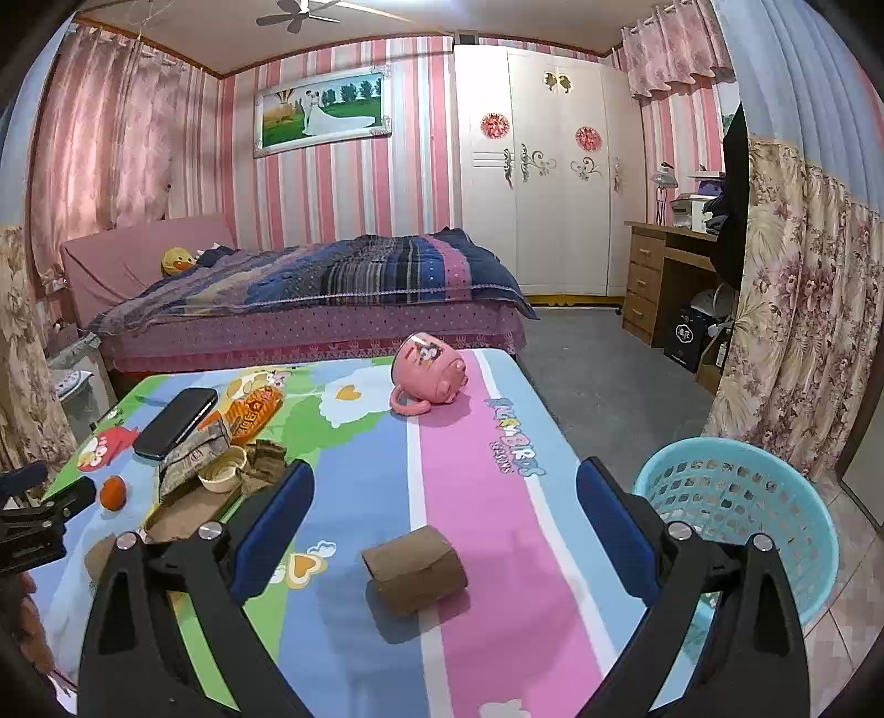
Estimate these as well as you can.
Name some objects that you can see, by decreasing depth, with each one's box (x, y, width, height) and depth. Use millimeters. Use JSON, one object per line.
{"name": "framed wedding photo", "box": [254, 65, 138, 92], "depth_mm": 2335}
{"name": "white wardrobe", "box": [455, 45, 193, 252], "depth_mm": 2173}
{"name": "yellow duck plush toy", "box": [161, 247, 35, 29], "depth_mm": 1791}
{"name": "wooden desk", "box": [623, 221, 96, 126], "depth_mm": 1584}
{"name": "bed", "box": [62, 215, 471, 160], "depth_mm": 1166}
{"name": "pink mug", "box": [390, 332, 77, 84], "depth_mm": 393}
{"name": "orange snack bag", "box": [224, 386, 59, 60], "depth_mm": 382}
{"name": "black smartphone", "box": [133, 388, 85, 73], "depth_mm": 370}
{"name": "crumpled brown packaging", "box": [238, 439, 49, 58], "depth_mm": 279}
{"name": "brown cardboard roll", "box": [361, 526, 107, 90], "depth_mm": 180}
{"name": "bed", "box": [34, 349, 611, 369], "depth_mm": 173}

